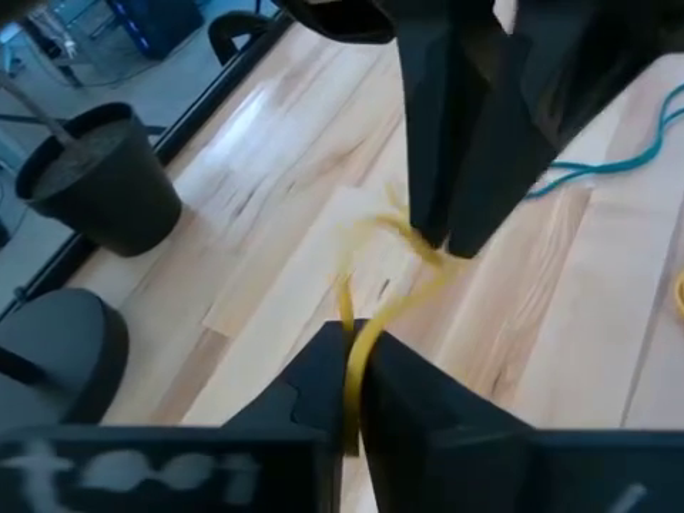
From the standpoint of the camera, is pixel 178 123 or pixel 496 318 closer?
pixel 496 318

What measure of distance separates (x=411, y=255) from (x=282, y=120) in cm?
23.4

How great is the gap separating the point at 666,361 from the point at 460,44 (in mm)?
184

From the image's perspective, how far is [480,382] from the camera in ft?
0.790

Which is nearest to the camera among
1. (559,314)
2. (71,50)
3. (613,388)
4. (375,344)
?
(375,344)

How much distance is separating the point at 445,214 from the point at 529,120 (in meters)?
0.030

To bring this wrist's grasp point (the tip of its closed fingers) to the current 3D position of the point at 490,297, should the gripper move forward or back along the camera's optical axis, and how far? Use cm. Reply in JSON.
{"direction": "forward", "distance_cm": 15.9}

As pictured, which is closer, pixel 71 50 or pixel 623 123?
pixel 623 123

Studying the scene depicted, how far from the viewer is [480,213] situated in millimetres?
112

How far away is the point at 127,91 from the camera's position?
8.952 ft

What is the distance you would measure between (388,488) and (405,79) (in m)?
0.097

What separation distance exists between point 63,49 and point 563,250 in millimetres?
3764

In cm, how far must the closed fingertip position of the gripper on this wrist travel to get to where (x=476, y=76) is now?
7.8

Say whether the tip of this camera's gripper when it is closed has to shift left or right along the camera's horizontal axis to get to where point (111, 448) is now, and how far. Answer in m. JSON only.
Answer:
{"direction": "left", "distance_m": 0.020}

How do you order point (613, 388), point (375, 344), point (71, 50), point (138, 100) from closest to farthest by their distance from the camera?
point (375, 344)
point (613, 388)
point (138, 100)
point (71, 50)

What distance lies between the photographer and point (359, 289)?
0.303 meters

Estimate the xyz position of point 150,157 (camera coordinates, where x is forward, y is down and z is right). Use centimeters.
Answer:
(38.0, -8.4, -16.2)

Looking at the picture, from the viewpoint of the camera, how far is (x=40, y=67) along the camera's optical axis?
3305 mm

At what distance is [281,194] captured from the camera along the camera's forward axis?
0.393 meters

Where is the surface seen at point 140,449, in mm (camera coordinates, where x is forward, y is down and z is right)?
(33, 14, -15)

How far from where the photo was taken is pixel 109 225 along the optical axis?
374mm

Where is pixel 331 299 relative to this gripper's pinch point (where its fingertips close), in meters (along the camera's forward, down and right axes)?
(0.197, 0.009, -0.010)

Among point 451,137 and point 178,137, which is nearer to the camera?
point 451,137

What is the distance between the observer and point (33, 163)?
15.37 inches

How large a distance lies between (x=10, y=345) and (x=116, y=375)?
108mm

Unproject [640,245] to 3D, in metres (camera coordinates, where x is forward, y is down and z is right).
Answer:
(0.257, -0.006, 0.160)

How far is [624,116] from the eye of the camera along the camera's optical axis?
0.316 meters
